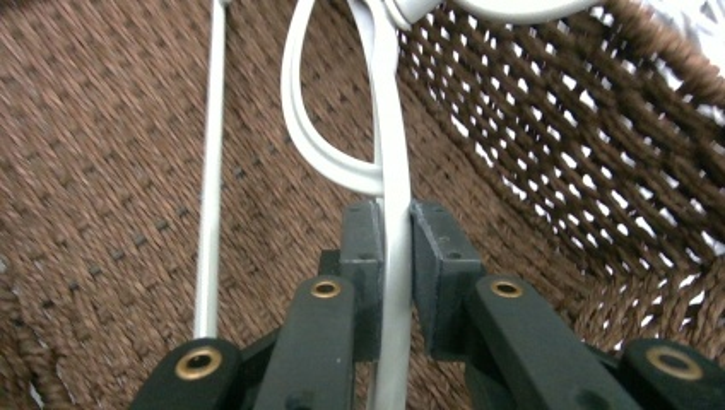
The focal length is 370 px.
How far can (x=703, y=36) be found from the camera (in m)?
0.31

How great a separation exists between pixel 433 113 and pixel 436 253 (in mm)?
170

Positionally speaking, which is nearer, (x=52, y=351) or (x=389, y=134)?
(x=389, y=134)

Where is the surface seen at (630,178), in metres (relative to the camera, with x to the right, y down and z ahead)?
(0.114, -0.012, 0.158)

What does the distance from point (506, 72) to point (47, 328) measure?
25.1 centimetres

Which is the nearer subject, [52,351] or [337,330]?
[337,330]

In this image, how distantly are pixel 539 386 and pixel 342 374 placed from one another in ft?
0.09

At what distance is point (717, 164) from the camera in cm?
12.8

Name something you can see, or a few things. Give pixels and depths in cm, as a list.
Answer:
- woven floor (103, 154): 20.2 cm

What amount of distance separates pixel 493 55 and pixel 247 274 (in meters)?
0.17

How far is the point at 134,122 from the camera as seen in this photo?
21.0 centimetres

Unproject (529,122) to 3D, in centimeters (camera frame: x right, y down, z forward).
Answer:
(8.3, -4.1, 18.3)

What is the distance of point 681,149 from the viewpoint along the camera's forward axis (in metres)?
0.14

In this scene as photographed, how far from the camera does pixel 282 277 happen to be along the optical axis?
0.642 ft

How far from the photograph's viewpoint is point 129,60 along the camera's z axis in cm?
22.1

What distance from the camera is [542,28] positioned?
0.495 ft

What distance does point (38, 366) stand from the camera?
6.70 inches
